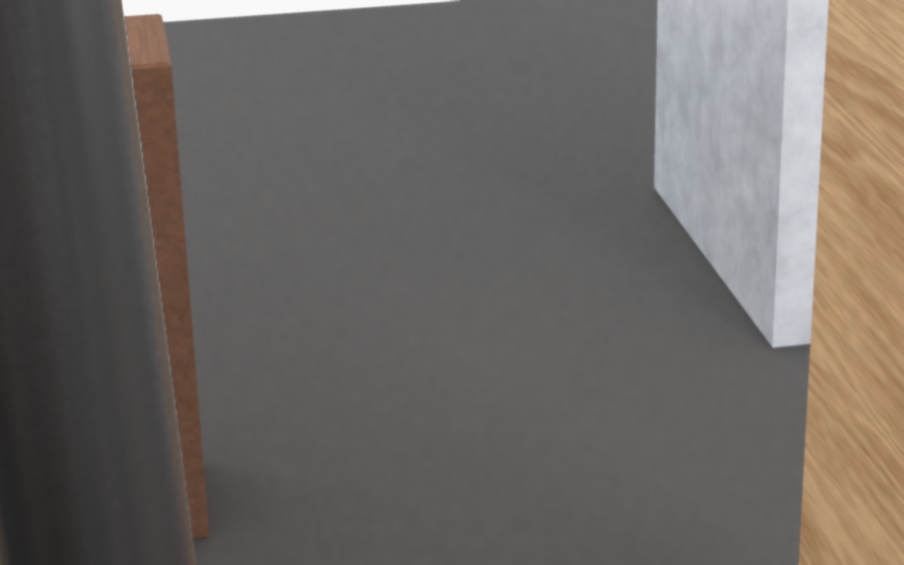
**Question:** At what distance from the camera does pixel (232,213) appear? A rough figure will do.
**Answer:** about 12 ft

**Question:** Looking at this photo, what's the depth of pixel (150,137)? A rough figure will do.
**Answer:** about 8 ft

**Question:** Measure how far pixel (135,20) and pixel (5,508) are from each other. A rough figure will do.
**Answer:** about 7 ft

**Question:** Give me the range from the camera to pixel (645,268). A rough figure will do.
**Answer:** about 11 ft

**Question:** Q: distance between pixel (10,126) and pixel (232,213)? A rough figure will do.
**Answer:** about 10 ft

**Question:** Distance of pixel (135,20) from the lens? A rough figure will do.
**Answer:** about 8 ft

**Question:** which of pixel (5,508) and pixel (742,563) does the camera see from farther away
**Answer:** pixel (742,563)

**Question:** How far is pixel (742,563) from pixel (150,137)? A rough figure will do.
**Answer:** about 3 ft

